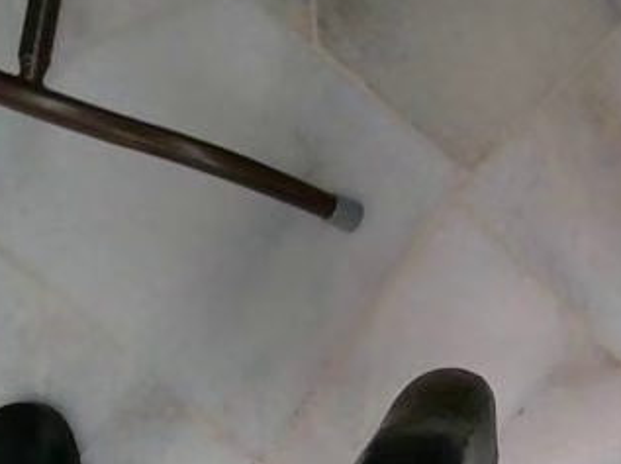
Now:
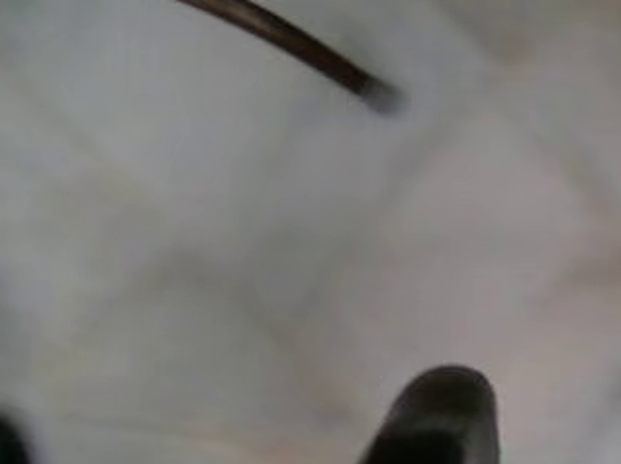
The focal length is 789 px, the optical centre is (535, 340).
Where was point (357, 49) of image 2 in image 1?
[319, 165]
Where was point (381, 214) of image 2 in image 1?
[355, 334]
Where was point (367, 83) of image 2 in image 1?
[332, 204]
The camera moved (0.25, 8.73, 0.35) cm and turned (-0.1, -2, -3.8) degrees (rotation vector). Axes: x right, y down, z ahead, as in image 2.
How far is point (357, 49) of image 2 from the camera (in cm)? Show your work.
Match in image 1: (319, 165)
Lens distortion: small
Without the rotation = (319, 165) rotated by (0.1, 2, 3.8) degrees = (360, 152)
Disparity in y = 152 - 49 = 103 px
Pixels from centre = 152 - 340 = -188 px
Depth = (focal length * move down - pixels from centre * move ahead) / disparity = (789 * 8.73 - (-188) * 0.35) / 103 = (6887.97 - (-65.8)) / 103 = 6953.77 / 103 = 67.5 cm
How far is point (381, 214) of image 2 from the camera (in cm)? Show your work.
Match in image 1: (355, 334)
Lens distortion: small
Without the rotation = (355, 334) rotated by (0.1, 2, 3.8) degrees = (385, 322)
Disparity in y = 322 - 214 = 108 px
Pixels from centre = 322 - 340 = -18 px
Depth = (focal length * move down - pixels from centre * move ahead) / disparity = (789 * 8.73 - (-18) * 0.35) / 108 = (6887.97 - (-6.3)) / 108 = 6894.27 / 108 = 63.8 cm
